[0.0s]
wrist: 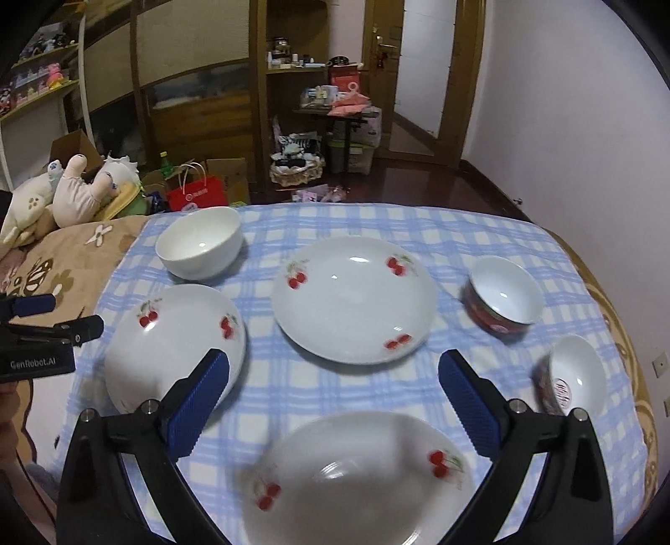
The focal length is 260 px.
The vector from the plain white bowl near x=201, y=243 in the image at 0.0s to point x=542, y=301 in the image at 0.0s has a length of 0.496 metres.
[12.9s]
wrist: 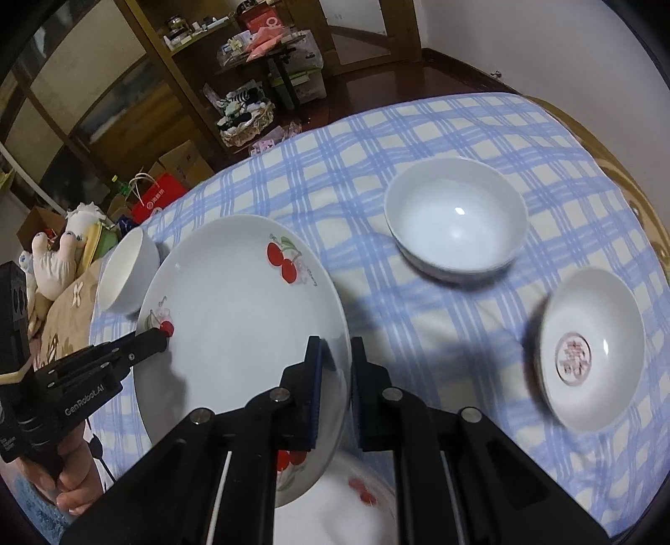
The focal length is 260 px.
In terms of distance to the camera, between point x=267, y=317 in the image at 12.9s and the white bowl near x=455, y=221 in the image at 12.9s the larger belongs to the white bowl near x=455, y=221 in the image at 12.9s.
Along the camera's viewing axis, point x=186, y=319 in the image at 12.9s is 0.182 metres out.
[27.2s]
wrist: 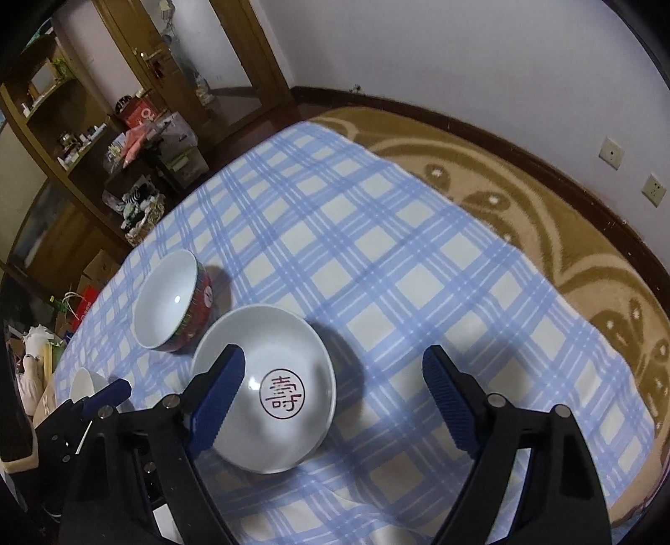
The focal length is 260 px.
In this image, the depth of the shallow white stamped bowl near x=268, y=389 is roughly 0.189 metres.
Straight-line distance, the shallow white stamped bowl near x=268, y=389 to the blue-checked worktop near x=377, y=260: 0.141 metres.
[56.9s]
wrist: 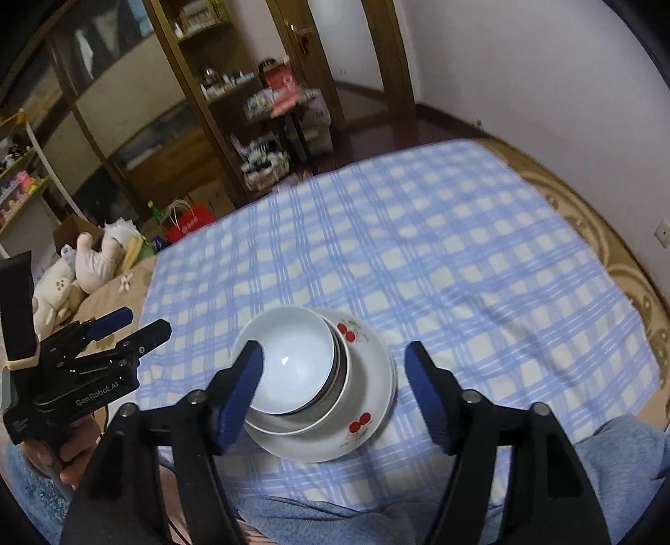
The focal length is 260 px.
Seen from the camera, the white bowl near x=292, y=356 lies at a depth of 0.257 metres.
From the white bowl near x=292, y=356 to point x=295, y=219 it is 0.330 metres.
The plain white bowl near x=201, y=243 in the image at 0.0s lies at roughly 0.372 metres from the camera.
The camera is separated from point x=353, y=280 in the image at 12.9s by 0.213 metres.
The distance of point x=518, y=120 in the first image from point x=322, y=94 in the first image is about 1.255 metres.
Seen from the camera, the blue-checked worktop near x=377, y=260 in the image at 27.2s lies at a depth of 0.219 metres.
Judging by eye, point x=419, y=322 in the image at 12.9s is 0.180 metres from the camera.
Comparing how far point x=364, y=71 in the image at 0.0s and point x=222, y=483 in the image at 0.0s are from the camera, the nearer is point x=222, y=483 in the image at 0.0s.
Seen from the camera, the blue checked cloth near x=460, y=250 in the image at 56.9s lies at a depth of 0.346 metres.
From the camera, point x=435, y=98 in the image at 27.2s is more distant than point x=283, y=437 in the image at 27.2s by 0.719 metres.
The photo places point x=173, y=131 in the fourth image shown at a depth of 1.119 metres.
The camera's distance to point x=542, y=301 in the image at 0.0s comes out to 0.243 metres.
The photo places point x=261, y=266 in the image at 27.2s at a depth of 0.250 metres.
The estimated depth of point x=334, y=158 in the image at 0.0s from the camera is 1.442 metres.
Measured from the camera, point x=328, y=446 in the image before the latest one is 0.157 metres away.
